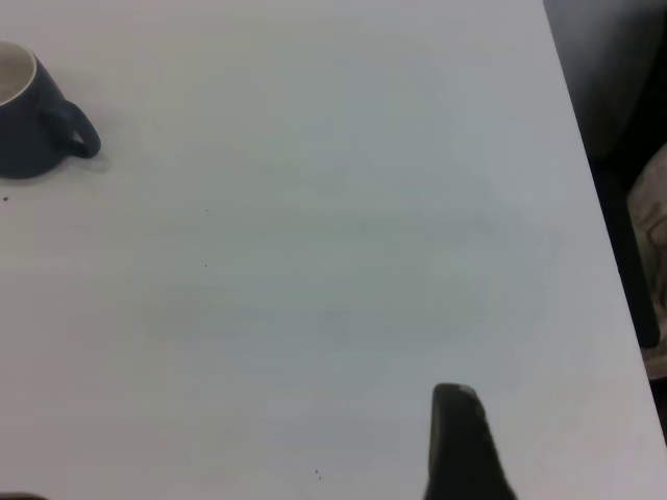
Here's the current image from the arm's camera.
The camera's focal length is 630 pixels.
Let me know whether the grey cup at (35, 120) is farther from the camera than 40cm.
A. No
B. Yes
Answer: B
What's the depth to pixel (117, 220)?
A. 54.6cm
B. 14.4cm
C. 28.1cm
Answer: A
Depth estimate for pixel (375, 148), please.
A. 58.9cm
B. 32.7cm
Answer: A
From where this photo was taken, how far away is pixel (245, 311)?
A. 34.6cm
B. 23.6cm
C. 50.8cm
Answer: C
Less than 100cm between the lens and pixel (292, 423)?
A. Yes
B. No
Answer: A
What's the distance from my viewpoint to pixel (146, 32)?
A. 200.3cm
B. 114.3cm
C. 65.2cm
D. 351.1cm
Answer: C
